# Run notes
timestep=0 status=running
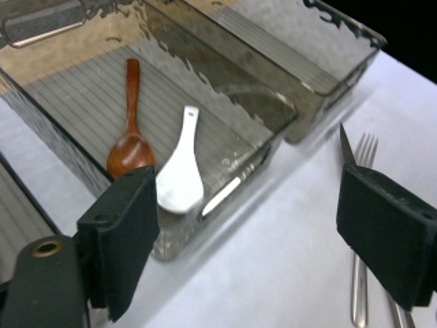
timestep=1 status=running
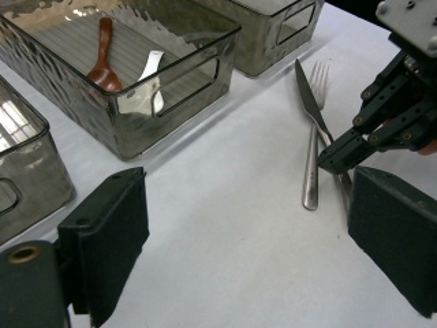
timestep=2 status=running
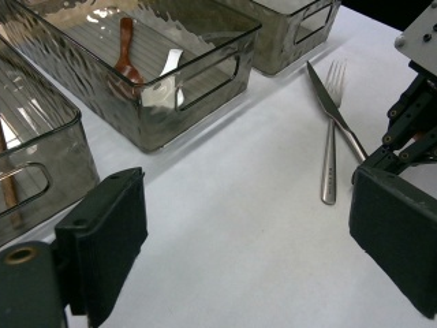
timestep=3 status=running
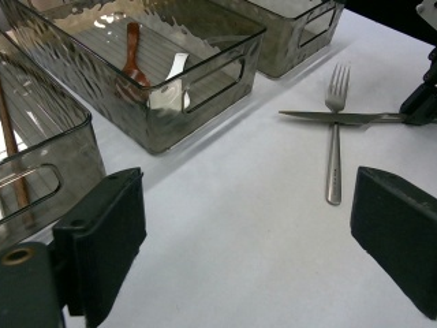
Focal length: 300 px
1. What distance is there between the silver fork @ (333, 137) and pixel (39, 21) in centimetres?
About 30.8 centimetres
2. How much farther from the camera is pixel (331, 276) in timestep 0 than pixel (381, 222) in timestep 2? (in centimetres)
16.7 centimetres
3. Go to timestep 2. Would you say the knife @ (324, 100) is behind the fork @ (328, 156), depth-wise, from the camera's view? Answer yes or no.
Yes
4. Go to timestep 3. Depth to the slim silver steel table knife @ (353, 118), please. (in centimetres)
About 32.4 centimetres
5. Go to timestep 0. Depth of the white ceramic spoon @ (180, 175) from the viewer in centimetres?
About 26.2 centimetres
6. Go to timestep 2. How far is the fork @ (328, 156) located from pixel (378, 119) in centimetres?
About 10.0 centimetres
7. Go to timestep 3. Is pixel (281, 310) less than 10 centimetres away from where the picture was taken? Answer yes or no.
No
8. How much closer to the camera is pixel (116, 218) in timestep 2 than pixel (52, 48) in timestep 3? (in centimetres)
22.0 centimetres
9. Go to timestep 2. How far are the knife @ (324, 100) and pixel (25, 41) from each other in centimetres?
About 33.1 centimetres
